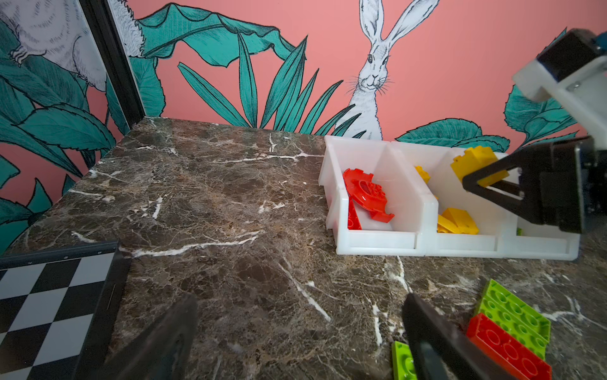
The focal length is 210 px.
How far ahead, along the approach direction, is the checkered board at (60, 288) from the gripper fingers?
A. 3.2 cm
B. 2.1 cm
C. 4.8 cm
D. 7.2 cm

D. 7.2 cm

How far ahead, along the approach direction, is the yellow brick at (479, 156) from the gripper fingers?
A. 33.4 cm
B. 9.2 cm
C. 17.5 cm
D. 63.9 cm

C. 17.5 cm

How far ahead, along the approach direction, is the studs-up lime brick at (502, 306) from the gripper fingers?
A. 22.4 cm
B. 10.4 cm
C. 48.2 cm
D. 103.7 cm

B. 10.4 cm

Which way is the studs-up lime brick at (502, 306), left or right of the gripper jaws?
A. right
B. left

A. right

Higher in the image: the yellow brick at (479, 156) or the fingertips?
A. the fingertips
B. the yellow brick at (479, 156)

B. the yellow brick at (479, 156)

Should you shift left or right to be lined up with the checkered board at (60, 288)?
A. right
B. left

B. left

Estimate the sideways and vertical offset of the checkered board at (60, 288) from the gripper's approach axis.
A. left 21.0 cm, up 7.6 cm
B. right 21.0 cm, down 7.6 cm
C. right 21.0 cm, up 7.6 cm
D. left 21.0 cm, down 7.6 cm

D. left 21.0 cm, down 7.6 cm

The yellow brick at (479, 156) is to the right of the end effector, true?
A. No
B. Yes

B. Yes

